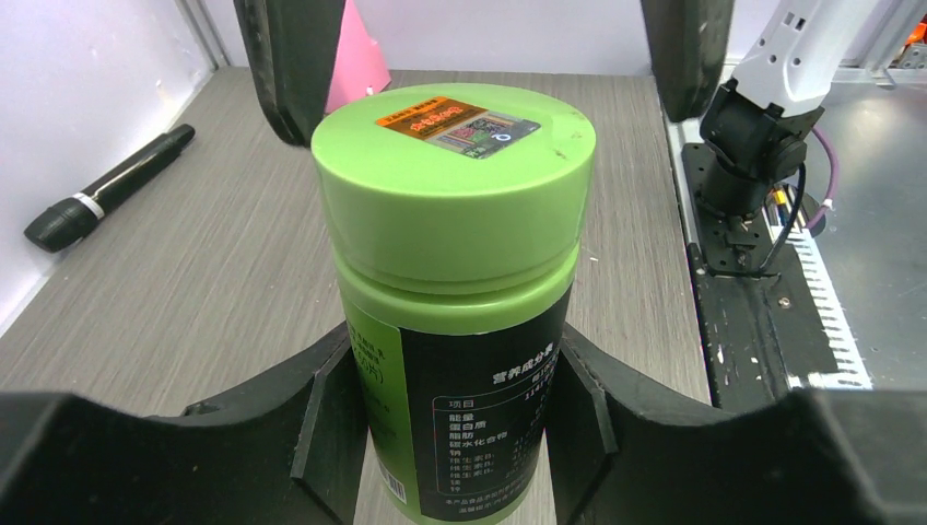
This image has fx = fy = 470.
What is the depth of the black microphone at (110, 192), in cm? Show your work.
True span ≈ 22.0 cm
Opposite edges: (34, 243), (189, 141)
Span in pixels = √((189 - 34)² + (243 - 141)²) = 186 px
Depth = focal length · true span / span in pixels = 470 · 22.0 / 186 = 55.6 cm
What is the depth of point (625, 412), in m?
0.070
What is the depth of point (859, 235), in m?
0.499
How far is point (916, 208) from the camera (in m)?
0.517
